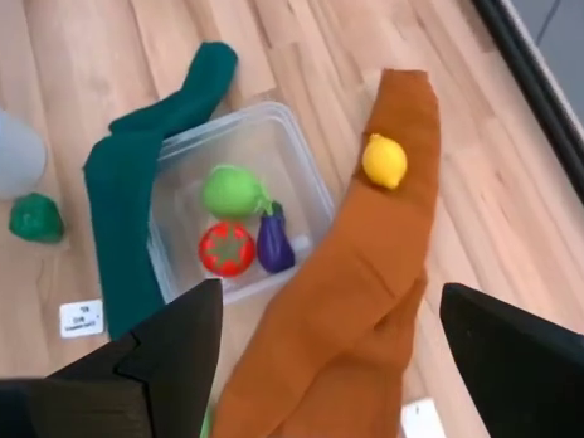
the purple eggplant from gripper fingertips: 291 millimeters
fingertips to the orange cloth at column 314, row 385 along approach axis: 215 millimeters
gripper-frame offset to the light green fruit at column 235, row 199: 64 millimeters left, 57 millimeters down and 290 millimeters forward
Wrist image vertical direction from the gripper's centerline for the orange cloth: Down
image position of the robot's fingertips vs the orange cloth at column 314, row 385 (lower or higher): Higher
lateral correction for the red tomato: 70 millimeters left
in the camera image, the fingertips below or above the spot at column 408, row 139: Below
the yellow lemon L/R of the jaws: Right
